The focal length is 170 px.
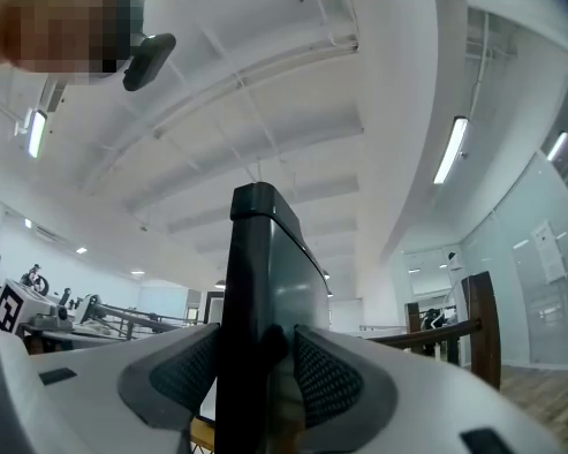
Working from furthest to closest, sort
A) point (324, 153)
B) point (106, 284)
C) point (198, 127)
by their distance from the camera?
point (106, 284), point (324, 153), point (198, 127)

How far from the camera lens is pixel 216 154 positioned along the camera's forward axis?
2.844 meters

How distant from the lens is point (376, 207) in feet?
8.884

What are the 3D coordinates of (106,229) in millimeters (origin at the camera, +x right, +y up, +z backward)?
(-5566, -18, -3844)

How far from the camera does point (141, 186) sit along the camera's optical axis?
310.6 centimetres

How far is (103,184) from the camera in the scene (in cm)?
273.1

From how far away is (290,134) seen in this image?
263.6cm

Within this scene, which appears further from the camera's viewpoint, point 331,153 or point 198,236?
point 198,236

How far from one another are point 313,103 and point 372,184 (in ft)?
4.960

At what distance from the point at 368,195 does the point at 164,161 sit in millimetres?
3841

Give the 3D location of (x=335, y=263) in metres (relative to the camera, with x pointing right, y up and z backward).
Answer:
(2.023, -1.385, -6.617)

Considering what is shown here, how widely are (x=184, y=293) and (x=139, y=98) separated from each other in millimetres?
6624

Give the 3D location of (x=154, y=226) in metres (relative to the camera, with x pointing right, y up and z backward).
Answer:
(-3.910, 0.056, -4.437)

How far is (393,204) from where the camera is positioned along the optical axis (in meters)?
1.966

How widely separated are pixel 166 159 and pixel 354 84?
328.7 centimetres

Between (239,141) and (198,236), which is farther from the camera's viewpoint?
(198,236)

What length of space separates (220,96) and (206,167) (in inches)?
59.22

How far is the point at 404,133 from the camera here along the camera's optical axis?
1290 mm

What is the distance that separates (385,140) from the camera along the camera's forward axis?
1751mm

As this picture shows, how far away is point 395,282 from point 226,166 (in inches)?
151.77

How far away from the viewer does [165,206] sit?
3.997 metres

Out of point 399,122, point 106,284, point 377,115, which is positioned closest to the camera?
point 399,122

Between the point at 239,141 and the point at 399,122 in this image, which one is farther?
the point at 239,141
